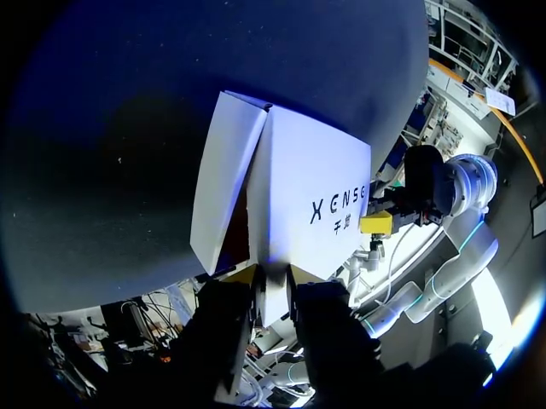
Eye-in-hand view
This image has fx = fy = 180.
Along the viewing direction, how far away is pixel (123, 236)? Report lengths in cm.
10 cm

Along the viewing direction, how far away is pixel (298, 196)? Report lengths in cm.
11 cm

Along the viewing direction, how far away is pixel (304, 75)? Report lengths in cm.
12 cm

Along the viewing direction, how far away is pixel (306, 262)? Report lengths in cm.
13 cm

